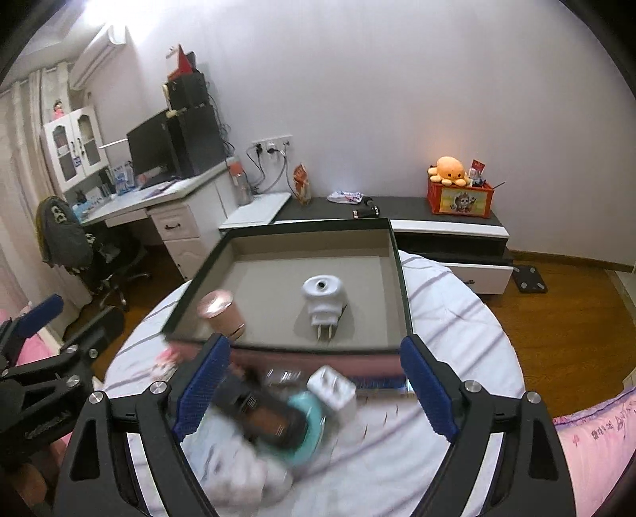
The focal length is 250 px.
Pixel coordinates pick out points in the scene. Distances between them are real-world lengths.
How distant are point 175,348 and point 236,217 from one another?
44.60 inches

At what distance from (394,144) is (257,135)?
0.759 meters

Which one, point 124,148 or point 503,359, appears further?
point 124,148

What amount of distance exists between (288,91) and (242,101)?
27.8 cm

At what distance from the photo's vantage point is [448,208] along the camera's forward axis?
1038 mm

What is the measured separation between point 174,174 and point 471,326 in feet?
5.104

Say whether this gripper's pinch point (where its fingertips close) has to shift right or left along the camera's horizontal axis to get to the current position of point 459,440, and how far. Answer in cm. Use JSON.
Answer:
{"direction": "right", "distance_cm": 3.9}

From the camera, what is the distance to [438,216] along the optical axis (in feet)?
3.460

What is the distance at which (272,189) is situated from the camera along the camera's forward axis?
142.9 centimetres

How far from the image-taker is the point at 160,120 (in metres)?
1.068

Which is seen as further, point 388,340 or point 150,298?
point 150,298

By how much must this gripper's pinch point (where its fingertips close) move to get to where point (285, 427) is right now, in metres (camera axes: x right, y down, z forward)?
(-0.023, 0.084, 0.033)

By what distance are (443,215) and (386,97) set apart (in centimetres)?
65.8

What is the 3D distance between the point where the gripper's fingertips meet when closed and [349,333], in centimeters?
15.8

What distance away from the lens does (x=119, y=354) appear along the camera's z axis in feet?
0.942

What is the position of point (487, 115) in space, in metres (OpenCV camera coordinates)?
(0.904, -0.815, 0.829)

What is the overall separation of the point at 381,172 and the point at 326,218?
0.424 meters

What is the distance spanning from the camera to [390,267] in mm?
352

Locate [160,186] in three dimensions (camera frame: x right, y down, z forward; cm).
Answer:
(-88.4, -49.9, 115.9)

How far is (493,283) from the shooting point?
38.85 inches

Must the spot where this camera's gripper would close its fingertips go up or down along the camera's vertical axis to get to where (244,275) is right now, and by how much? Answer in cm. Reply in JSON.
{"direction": "up", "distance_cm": 3.1}

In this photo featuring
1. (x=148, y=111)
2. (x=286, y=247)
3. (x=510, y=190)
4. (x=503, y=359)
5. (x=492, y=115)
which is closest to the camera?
(x=503, y=359)

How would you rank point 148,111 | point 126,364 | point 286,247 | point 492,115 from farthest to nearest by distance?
point 148,111 → point 492,115 → point 286,247 → point 126,364

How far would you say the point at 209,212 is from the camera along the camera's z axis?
1151 mm

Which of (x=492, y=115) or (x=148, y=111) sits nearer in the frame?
(x=492, y=115)

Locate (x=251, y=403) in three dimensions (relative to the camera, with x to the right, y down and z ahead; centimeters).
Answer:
(-5.4, 11.4, 18.8)

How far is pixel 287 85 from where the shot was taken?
1.002m
